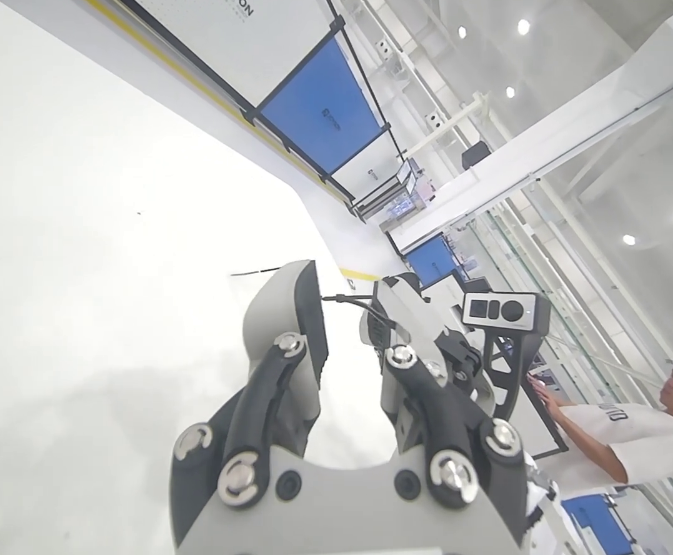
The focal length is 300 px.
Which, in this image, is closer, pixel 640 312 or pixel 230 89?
pixel 230 89

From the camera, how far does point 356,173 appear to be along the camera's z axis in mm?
3817

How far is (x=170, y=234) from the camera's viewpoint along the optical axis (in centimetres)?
30.2

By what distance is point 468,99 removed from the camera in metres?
4.238

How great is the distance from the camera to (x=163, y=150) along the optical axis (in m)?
0.359

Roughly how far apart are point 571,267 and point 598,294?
54.9 cm

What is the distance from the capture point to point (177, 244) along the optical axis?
304 millimetres

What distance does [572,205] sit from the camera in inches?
151.81

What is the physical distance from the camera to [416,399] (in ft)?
0.262

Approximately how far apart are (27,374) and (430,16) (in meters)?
5.806

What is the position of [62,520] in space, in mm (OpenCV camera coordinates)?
(-137, 120, 132)

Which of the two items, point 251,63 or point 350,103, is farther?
point 350,103

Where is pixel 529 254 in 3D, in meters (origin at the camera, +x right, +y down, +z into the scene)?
(3.091, -0.381, 4.488)

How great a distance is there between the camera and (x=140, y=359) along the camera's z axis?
21.1cm

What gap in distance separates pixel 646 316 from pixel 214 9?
17.757 ft

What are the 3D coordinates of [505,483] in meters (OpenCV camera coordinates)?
(0.038, 0.046, 0.061)

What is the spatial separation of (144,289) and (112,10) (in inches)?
85.20

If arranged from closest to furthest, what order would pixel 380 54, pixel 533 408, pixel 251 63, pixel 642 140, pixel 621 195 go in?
pixel 533 408, pixel 251 63, pixel 642 140, pixel 621 195, pixel 380 54

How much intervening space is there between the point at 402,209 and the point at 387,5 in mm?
3140

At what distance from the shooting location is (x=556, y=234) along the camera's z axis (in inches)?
160.43

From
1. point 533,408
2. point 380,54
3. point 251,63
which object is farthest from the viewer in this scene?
point 380,54

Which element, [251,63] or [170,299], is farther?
[251,63]

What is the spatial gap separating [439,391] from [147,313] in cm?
23.9
